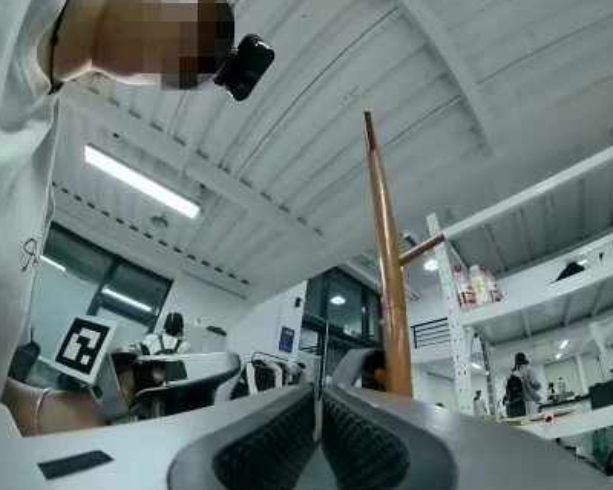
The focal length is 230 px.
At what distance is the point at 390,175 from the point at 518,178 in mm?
1156

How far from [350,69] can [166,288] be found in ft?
12.387

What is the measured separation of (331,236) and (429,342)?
6.260 metres

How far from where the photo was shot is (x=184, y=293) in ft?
11.062

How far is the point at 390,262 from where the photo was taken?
323mm

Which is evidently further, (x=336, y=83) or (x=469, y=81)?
(x=336, y=83)

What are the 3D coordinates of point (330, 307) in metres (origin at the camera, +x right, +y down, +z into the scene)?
(0.609, 1.594, 5.774)

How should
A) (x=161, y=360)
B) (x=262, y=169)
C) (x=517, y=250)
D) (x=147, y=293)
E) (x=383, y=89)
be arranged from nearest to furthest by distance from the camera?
(x=161, y=360)
(x=517, y=250)
(x=383, y=89)
(x=262, y=169)
(x=147, y=293)

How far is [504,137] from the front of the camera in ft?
4.547

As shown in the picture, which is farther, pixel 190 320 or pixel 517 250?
pixel 190 320

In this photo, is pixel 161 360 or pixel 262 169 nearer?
pixel 161 360

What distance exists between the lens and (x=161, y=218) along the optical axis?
2.216m

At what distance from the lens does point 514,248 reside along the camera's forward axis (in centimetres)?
99.1

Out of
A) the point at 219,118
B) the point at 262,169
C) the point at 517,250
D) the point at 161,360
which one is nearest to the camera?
the point at 161,360

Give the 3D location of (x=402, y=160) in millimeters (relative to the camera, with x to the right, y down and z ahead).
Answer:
(814, -741, 1855)

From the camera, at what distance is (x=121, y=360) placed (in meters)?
0.176

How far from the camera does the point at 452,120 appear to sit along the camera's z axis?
149.6cm

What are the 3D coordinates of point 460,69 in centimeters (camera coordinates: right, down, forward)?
(91.4, -108.6, 106.9)

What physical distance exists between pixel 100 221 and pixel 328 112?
11.484ft

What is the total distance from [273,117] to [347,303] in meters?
5.395

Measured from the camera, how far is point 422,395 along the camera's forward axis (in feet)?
20.096

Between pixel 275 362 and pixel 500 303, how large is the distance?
3892 mm

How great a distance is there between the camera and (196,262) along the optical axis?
11.680 feet
